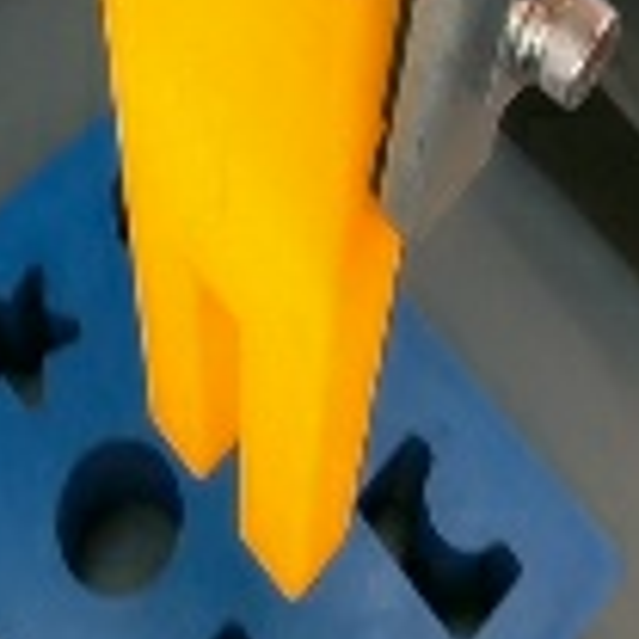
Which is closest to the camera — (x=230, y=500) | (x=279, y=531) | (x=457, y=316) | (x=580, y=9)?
(x=580, y=9)

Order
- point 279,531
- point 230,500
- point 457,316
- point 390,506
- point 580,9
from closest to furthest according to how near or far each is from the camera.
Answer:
point 580,9, point 279,531, point 230,500, point 390,506, point 457,316

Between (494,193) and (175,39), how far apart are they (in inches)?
12.60

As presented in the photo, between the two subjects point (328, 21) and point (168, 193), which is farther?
point (168, 193)

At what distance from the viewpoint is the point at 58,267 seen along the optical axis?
35.9 cm

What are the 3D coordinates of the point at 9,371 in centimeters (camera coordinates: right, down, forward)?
(-12.8, 1.6, 38.7)

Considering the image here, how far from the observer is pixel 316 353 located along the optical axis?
0.531 ft

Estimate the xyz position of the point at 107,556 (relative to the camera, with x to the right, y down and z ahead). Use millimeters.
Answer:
(-81, 68, 367)

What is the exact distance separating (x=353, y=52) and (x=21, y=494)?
0.245 meters

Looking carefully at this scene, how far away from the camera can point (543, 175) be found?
453 mm

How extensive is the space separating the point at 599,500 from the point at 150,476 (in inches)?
6.97

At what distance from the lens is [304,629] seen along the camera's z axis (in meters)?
0.318

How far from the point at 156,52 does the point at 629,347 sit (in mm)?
317

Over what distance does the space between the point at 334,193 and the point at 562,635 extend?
22.3 cm

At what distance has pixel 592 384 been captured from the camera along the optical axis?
415 millimetres

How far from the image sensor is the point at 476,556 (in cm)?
33.4

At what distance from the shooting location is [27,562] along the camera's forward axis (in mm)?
317

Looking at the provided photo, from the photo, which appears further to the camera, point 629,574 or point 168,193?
point 629,574

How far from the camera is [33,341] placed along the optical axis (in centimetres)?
37.9

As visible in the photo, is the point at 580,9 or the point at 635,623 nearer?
the point at 580,9

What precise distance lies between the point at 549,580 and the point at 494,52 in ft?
0.779

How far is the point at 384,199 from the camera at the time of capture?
133 millimetres

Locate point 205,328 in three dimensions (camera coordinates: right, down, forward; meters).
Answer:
(-0.024, 0.001, 0.202)
